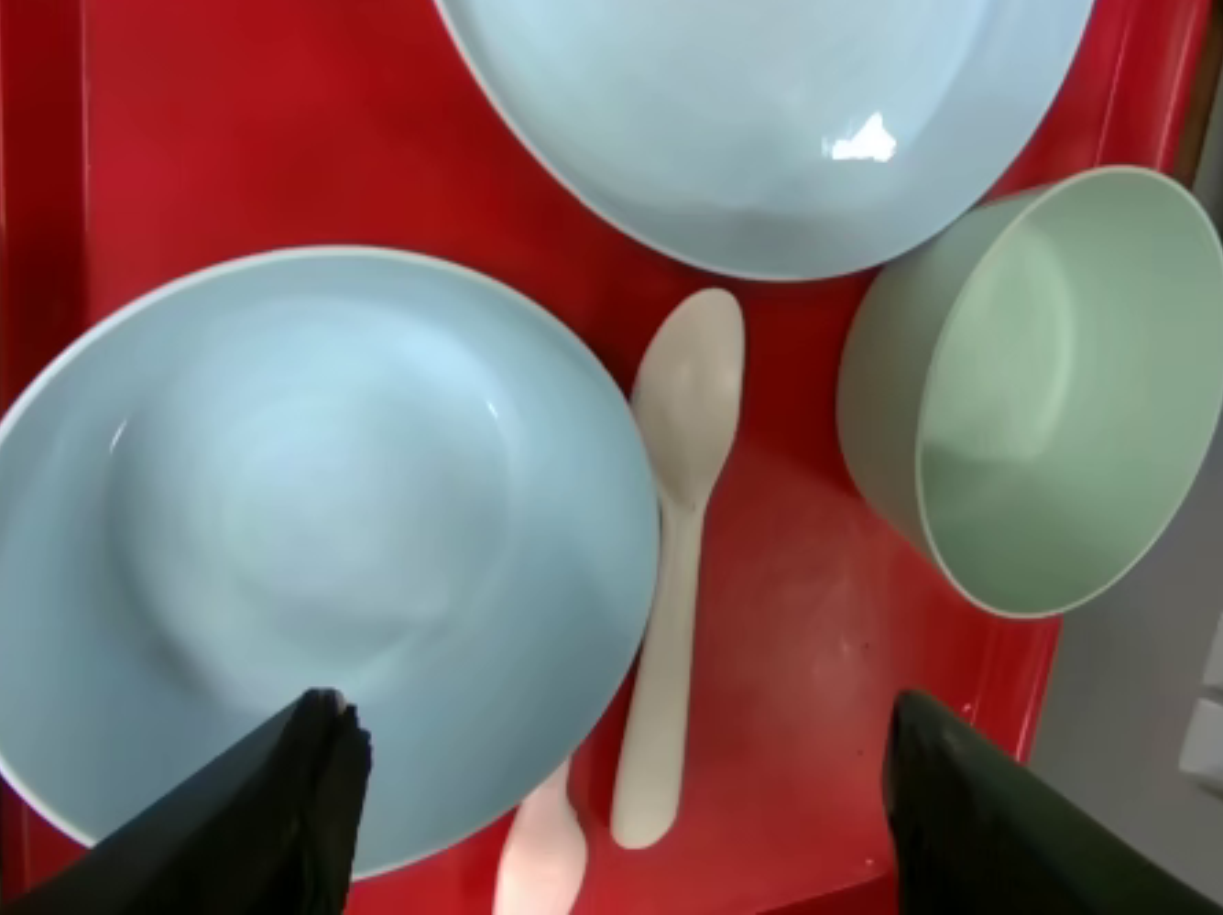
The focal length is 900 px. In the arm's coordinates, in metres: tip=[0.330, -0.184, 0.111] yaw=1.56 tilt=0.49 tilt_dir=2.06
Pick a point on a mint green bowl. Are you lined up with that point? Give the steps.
Mint green bowl: at (1042, 333)
Going straight down, the gripper lands at: (394, 462)
Offset right in the picture ≈ 0.198 m
Offset up in the picture ≈ 0.021 m
Picture right, in the arm's axes = (cos(yaw), sin(yaw)) = (cos(1.56), sin(1.56)) = (0.011, 1.000)
Picture up, in the arm's axes = (-sin(yaw), cos(yaw)) = (-1.000, 0.011)
Move = offset right × picture right + offset up × picture up = 0.198 × (0.011, 1.000) + 0.021 × (-1.000, 0.011) = (-0.019, 0.198) m
Target = tip + move = (0.330, -0.184) + (-0.019, 0.198) = (0.311, 0.014) m
Length of the move = √((-0.019)² + 0.198²) = 0.199 m
Lined up (within 0.02 m)? 0.199 ≥ 0.02, so no
